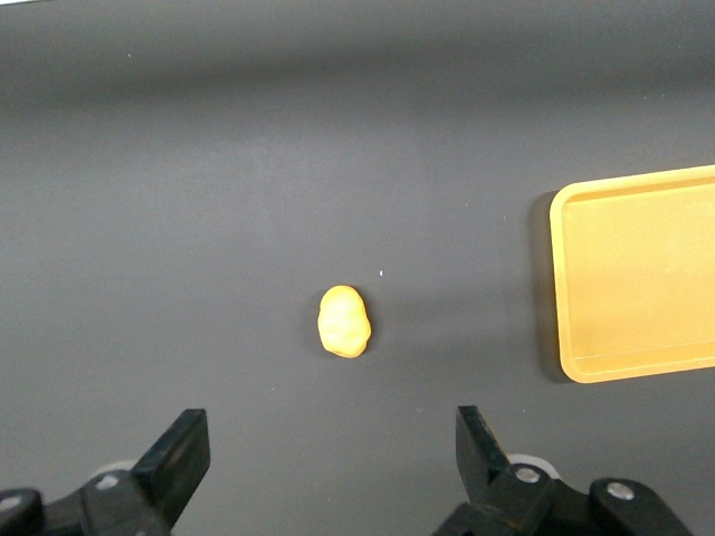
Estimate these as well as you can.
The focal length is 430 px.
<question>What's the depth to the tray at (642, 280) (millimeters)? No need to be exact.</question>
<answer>578 mm from the camera.</answer>
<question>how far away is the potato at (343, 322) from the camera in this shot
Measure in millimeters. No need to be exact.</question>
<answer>Roughly 540 mm.</answer>
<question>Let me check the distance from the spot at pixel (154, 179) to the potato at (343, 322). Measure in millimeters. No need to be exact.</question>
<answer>Around 308 mm, point to point.</answer>
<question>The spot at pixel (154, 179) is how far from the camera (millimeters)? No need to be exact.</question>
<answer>Around 561 mm.</answer>
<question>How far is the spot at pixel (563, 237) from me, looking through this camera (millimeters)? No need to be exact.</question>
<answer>The camera is 571 mm from the spot at pixel (563, 237).</answer>
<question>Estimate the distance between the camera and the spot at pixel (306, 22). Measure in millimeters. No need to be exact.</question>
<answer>Somewhere near 540 mm.</answer>
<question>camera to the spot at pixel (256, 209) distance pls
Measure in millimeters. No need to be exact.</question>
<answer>Depth: 568 mm.</answer>
